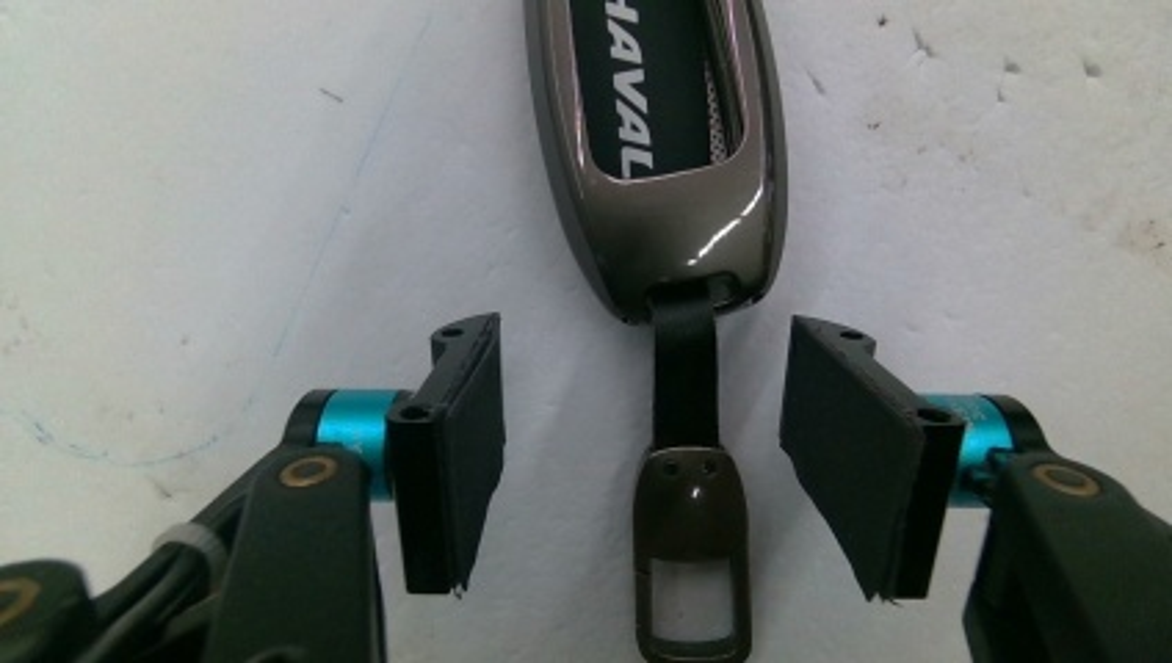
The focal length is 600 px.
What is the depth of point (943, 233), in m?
0.11
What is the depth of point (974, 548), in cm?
11.0
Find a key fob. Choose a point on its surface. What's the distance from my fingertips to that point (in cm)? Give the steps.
Where the fingertips would meet: at (637, 371), depth ≈ 11.4 cm
Key fob: at (656, 100), depth ≈ 10.0 cm
Forward = object depth - fingertip depth = 10.0 - 11.4 = -1.4 cm
Right of the fingertips ≈ 0.2 cm
Down from the fingertips ≈ -4.6 cm
Straight-line distance = √(forward² + right² + down²) = √((-1.4)² + 0.2² + (-4.6)²) = 4.8 cm
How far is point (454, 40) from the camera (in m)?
0.12
